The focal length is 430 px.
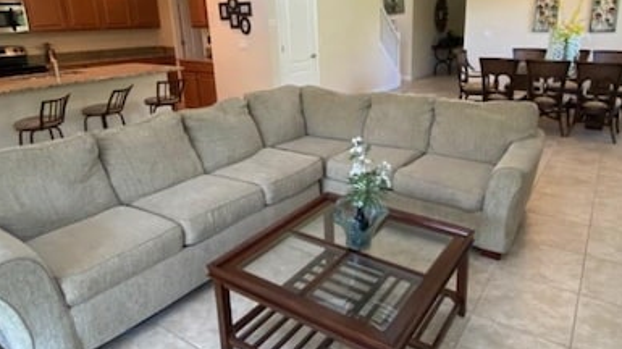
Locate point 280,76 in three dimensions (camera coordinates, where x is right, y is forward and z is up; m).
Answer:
(-0.39, 5.58, 1.31)

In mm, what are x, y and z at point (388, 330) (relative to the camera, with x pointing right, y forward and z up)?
(270, 1495, -519)

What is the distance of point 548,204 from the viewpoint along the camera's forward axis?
128 inches

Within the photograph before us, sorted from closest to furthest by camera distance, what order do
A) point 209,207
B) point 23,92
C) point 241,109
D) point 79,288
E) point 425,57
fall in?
1. point 79,288
2. point 209,207
3. point 241,109
4. point 23,92
5. point 425,57

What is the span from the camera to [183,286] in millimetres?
2377

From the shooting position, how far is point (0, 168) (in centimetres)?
226

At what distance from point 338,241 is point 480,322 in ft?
2.70

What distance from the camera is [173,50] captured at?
7729 millimetres

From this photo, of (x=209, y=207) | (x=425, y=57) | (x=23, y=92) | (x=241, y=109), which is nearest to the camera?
(x=209, y=207)

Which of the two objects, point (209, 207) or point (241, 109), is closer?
point (209, 207)

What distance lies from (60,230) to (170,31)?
6206mm

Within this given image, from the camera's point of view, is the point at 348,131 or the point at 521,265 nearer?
the point at 521,265

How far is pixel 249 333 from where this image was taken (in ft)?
6.76

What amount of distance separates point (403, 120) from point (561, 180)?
63.7 inches

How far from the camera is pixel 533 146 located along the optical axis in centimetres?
277

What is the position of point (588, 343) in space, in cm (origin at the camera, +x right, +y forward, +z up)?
(128, 195, -76)

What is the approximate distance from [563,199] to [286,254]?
2.28m

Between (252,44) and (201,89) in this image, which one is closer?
(252,44)

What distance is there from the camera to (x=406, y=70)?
9.30m

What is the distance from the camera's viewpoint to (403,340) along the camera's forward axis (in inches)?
57.1

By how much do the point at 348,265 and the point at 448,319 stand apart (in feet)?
1.78

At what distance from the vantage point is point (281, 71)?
560 centimetres

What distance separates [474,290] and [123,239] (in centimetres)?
182
